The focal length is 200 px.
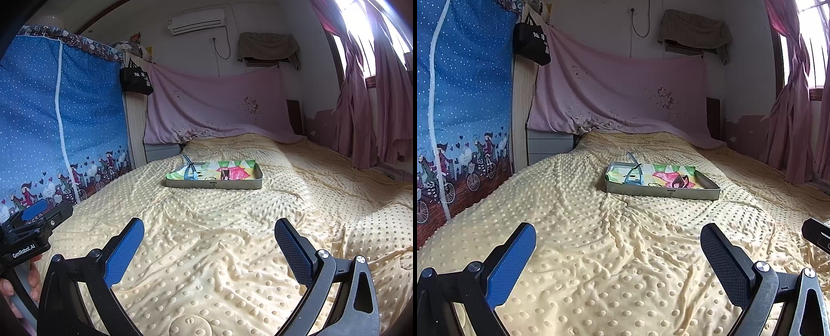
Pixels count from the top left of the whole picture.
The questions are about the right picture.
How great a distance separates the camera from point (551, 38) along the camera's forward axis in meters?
1.636

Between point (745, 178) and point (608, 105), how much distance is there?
1277 millimetres

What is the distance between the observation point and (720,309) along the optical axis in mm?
181

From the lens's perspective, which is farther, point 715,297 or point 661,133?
point 661,133

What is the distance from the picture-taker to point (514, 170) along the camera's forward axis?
141.1cm

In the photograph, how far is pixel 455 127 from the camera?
638mm

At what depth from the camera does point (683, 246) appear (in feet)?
1.049

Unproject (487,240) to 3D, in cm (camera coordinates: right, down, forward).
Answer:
(-21.5, 11.6, 24.5)

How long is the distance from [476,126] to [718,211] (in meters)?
1.097

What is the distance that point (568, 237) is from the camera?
317mm

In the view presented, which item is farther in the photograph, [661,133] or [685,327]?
[661,133]

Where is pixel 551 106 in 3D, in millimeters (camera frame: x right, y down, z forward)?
(-613, -525, 1557)

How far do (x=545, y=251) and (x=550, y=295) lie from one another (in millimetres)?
78

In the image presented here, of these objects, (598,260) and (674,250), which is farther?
(674,250)

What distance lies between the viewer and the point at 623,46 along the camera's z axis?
180.5 cm

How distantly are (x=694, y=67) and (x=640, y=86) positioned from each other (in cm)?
65.6

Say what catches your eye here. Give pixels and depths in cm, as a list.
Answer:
- yellow dotted blanket (589, 249): 29.6 cm

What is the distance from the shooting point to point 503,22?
845 millimetres
